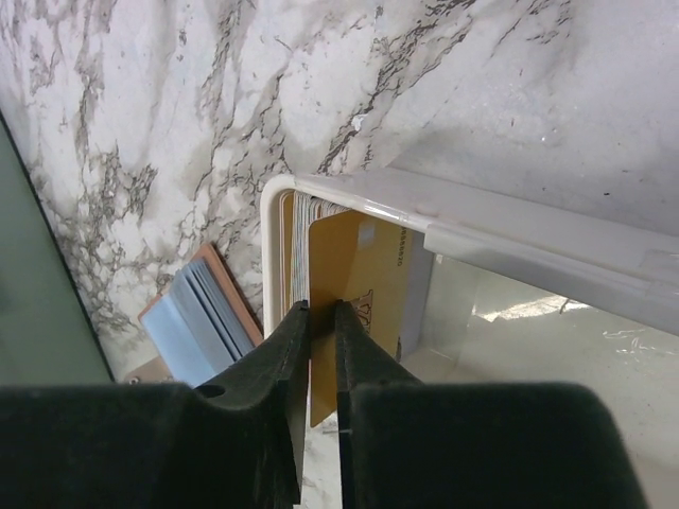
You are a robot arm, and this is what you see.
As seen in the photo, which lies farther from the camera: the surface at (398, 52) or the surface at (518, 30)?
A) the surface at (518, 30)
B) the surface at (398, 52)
B
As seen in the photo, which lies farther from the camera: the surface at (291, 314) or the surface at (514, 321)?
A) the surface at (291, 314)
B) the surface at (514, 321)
B
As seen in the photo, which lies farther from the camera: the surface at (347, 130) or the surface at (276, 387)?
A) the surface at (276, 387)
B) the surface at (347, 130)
B
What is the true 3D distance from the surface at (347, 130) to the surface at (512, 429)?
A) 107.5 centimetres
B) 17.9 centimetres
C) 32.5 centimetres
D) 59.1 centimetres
B
